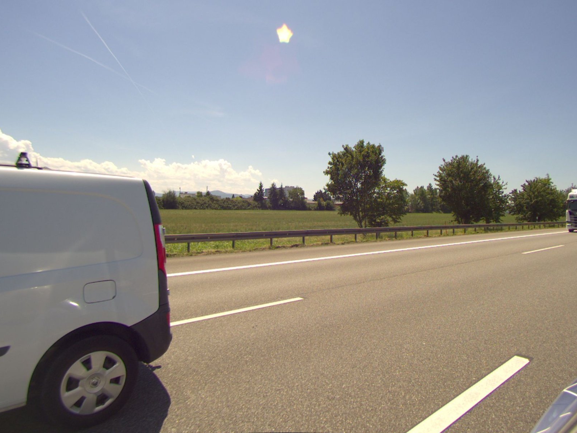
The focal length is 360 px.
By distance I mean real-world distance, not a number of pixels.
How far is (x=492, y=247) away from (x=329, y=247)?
717cm

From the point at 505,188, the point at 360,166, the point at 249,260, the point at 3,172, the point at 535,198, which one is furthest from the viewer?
the point at 535,198

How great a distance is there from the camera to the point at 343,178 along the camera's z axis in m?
28.0

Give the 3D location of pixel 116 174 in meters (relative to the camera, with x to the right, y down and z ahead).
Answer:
(-1.34, -0.32, 2.80)

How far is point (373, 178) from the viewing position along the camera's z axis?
90.5ft

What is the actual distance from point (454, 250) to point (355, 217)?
14.5 metres

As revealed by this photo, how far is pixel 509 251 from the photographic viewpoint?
14178 mm

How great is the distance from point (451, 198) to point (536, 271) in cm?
3276

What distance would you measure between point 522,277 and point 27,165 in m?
9.43

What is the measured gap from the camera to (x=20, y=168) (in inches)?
106

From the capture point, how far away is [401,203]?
100.0ft

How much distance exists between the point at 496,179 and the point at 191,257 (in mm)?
44984

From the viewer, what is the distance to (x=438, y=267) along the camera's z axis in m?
9.95

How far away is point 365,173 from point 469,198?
19448mm

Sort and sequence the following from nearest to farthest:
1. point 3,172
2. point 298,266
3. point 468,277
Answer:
point 3,172
point 468,277
point 298,266

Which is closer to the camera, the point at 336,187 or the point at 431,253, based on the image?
the point at 431,253

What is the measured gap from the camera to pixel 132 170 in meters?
2.92

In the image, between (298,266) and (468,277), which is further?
(298,266)

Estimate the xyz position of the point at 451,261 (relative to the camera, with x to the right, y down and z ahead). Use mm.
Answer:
(5109, 1338, 11218)

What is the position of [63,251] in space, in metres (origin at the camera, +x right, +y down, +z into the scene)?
(-1.55, 0.23, 2.47)

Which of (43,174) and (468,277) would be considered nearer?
(43,174)

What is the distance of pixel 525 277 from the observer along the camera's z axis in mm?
8244

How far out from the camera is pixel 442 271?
9.32 m
